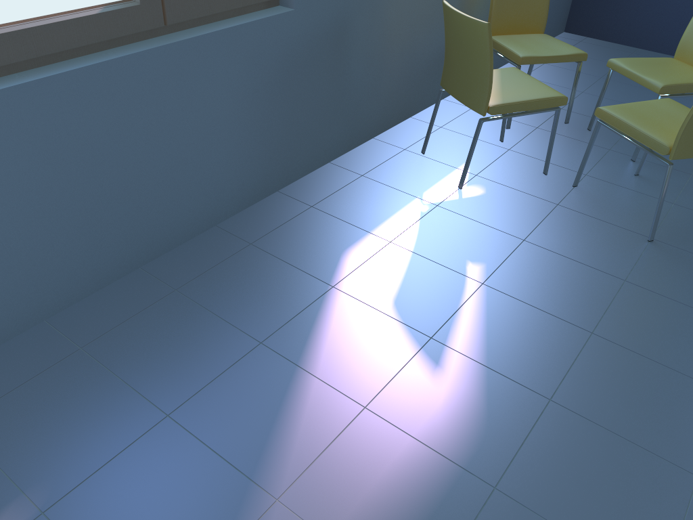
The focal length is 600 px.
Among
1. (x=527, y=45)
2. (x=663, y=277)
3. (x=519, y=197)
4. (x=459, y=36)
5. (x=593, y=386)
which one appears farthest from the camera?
(x=527, y=45)

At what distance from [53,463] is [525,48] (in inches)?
109

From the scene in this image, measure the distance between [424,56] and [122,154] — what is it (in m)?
1.82

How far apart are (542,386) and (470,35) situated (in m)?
1.39

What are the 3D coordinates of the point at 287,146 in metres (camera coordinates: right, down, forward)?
(-0.24, -0.47, 2.48)

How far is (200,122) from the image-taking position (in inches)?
80.5

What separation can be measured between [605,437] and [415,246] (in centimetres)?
95

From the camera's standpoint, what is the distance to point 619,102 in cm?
356

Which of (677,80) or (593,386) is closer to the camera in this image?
(593,386)

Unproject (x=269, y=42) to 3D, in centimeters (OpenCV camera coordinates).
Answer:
(-28, -78, 216)

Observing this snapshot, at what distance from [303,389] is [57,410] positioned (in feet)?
2.13

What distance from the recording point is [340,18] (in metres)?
2.43

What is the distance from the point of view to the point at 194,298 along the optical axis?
1.96 metres

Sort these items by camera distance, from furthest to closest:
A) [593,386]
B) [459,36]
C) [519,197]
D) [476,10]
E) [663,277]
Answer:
1. [476,10]
2. [519,197]
3. [459,36]
4. [663,277]
5. [593,386]

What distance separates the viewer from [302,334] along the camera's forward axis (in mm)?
1852

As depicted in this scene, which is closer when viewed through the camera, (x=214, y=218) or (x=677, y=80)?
(x=214, y=218)

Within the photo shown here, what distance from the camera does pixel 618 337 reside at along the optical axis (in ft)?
6.25

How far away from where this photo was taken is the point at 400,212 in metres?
2.46

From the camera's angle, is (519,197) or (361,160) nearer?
(519,197)

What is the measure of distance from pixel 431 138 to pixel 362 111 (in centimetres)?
42

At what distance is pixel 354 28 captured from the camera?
253 centimetres

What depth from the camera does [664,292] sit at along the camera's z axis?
6.90 feet

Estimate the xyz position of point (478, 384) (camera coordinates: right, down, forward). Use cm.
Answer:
(38, 36, 172)
